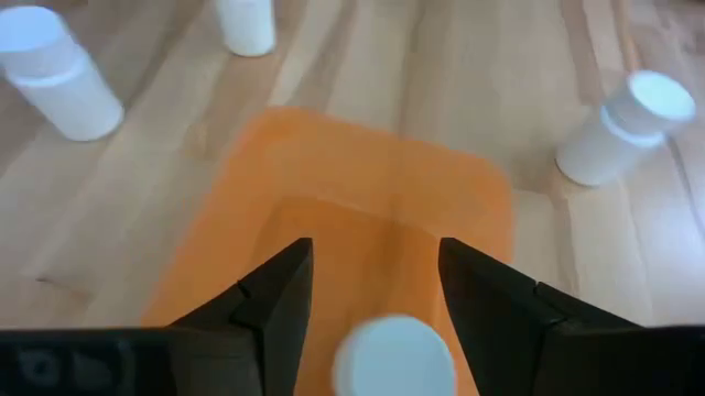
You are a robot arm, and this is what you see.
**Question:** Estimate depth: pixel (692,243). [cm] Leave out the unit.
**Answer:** 23.3

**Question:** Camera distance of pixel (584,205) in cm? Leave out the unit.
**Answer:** 24.1

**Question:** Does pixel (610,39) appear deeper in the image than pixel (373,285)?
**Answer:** yes

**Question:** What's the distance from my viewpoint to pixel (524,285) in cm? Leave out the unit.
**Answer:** 7.5

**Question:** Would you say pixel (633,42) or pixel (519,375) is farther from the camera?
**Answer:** pixel (633,42)

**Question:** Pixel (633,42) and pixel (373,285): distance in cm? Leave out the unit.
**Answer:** 35.1

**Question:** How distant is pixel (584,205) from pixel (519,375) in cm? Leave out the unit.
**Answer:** 21.6

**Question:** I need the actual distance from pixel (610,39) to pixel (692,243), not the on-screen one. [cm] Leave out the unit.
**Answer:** 21.0

